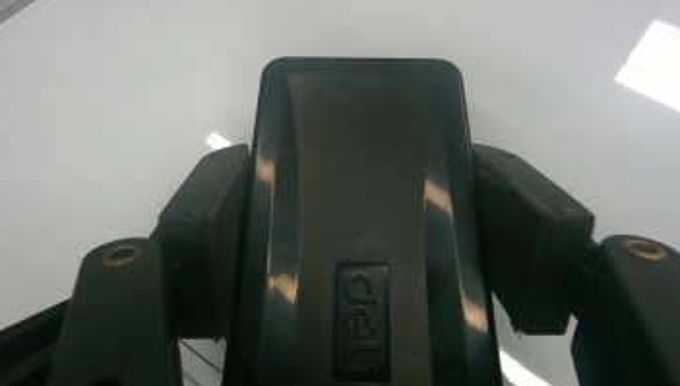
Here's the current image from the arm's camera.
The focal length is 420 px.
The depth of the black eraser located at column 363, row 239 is 8.1 cm.
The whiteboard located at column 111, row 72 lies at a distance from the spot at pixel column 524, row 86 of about 15.4 cm.
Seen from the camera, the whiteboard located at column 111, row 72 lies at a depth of 15.3 cm.
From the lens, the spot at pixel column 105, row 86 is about 15.0 cm away.
